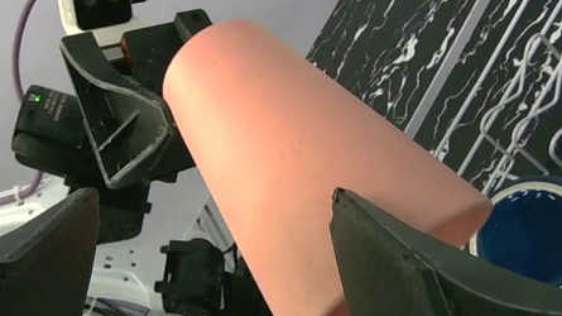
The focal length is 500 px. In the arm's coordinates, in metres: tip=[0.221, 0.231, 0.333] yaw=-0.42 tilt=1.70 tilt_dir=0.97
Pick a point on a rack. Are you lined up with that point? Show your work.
Rack: pixel (528, 123)
Spot straight below the gripper: (274, 229)
Gap right in the image ≈ 0.035 m
Gap up in the image ≈ 0.239 m
Image right, in the arm's axes = (cos(yaw), sin(yaw)) = (cos(-0.42), sin(-0.42)) = (0.913, -0.408)
Image up, in the arm's axes = (-sin(yaw), cos(yaw)) = (0.408, 0.913)
Move = gap right × image right + gap up × image up = 0.035 × (0.913, -0.408) + 0.239 × (0.408, 0.913) = (0.129, 0.204) m
Goal = tip + move = (0.221, 0.231) + (0.129, 0.204) = (0.350, 0.435) m
Distance to move = √(0.129² + 0.204²) = 0.241 m
Lined up (within 0.02 m)? 0.241 ≥ 0.02, so no
